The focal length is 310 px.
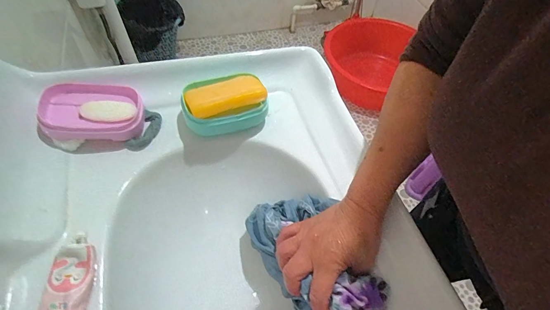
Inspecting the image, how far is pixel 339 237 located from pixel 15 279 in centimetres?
33.2

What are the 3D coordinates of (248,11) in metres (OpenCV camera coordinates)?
(-0.140, -0.753, 1.615)

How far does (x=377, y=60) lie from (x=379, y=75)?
75 mm

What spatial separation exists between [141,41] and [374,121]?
1.062 m

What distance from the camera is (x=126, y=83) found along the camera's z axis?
0.437 meters

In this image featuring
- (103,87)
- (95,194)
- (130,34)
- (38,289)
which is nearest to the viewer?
(38,289)

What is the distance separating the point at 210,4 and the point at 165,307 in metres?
1.473

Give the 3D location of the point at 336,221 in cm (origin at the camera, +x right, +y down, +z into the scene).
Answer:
(7.1, 7.7, 35.4)

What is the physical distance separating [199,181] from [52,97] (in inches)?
8.63

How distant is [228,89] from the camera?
0.432 m

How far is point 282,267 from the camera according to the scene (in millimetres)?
356

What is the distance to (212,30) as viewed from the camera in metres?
1.638

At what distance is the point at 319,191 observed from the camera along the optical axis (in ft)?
1.629

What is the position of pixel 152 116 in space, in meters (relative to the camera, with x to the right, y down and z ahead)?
(-0.178, -0.055, 0.446)

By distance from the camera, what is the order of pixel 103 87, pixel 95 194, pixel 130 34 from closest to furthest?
pixel 95 194, pixel 103 87, pixel 130 34

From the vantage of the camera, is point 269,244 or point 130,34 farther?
point 130,34

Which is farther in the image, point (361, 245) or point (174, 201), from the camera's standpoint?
point (174, 201)

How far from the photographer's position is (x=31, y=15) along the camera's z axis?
0.728m

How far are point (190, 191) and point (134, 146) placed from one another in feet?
0.324

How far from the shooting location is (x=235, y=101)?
414 millimetres

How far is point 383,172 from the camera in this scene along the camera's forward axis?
33.8 centimetres

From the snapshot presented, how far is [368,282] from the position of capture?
32.4 centimetres

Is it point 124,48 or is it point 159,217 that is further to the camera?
point 124,48
